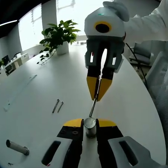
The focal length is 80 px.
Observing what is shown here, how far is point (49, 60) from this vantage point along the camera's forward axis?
0.623 m

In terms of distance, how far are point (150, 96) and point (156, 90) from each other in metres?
0.044

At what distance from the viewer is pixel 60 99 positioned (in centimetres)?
24.7

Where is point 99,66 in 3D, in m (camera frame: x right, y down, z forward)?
(0.032, -0.037, 0.156)

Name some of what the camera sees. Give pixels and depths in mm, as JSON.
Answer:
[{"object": "upright metal pin", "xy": [90, 129], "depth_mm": 112}]

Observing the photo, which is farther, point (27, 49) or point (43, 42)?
point (27, 49)

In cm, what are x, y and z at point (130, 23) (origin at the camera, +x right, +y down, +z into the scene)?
(12.1, -16.1, 13.4)

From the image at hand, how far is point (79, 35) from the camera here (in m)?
2.065

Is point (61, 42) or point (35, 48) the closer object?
point (61, 42)

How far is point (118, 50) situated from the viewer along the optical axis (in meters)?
0.134

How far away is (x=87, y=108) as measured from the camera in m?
0.209

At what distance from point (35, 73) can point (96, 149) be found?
51.2 cm

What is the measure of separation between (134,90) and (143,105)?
2.83 inches

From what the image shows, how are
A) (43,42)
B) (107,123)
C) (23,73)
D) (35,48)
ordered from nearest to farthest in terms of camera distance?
(107,123), (23,73), (43,42), (35,48)

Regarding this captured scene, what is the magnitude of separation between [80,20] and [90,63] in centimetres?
246.2

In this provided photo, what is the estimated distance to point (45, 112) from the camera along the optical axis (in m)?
0.205

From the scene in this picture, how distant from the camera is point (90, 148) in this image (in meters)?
0.122

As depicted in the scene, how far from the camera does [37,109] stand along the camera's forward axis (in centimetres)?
21.7
